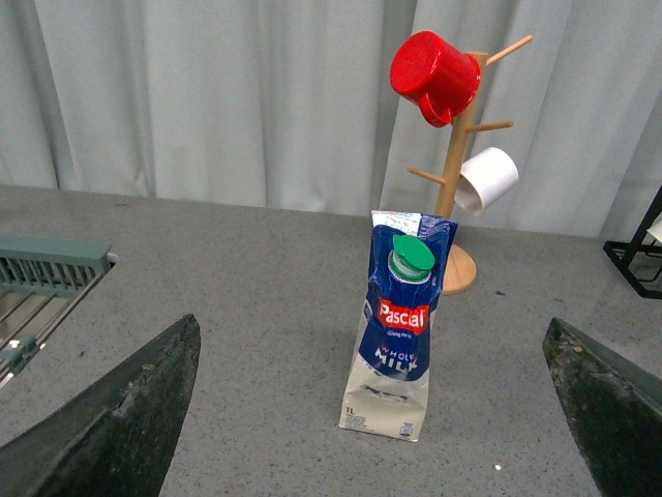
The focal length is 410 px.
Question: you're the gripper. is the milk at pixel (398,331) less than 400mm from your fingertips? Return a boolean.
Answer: True

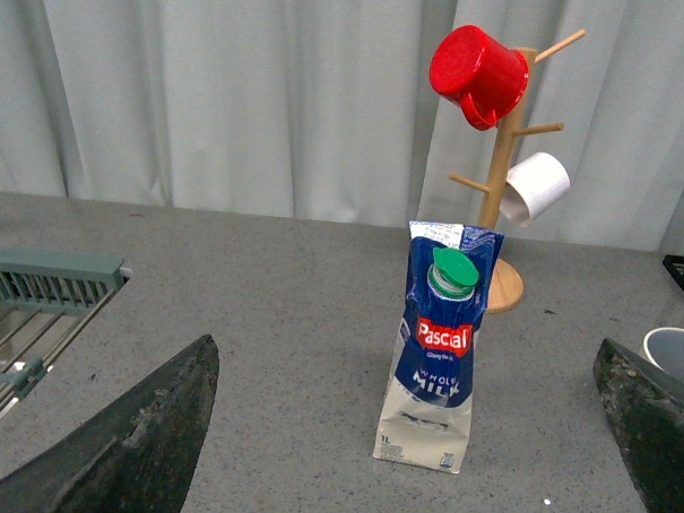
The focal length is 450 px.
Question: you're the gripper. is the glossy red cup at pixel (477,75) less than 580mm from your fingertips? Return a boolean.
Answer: True

